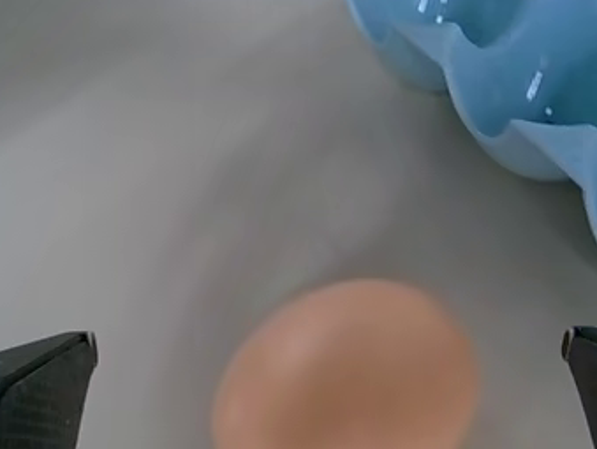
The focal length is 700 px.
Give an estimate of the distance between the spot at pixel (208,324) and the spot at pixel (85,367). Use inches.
2.6
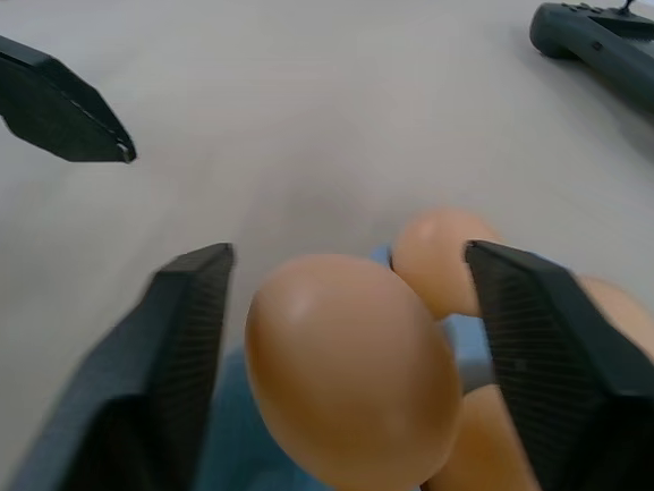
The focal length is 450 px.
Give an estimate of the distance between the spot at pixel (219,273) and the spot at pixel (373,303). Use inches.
1.2
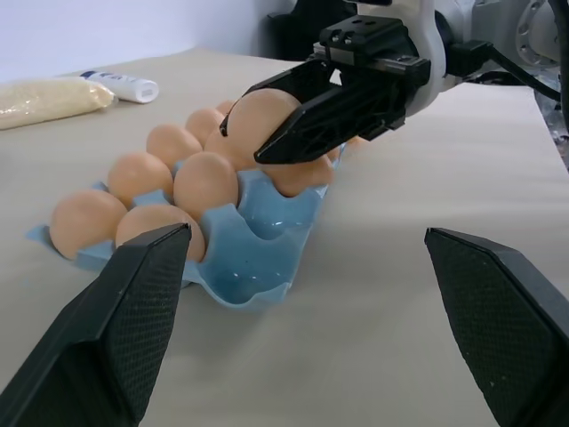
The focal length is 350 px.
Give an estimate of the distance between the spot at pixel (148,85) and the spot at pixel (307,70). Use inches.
13.1
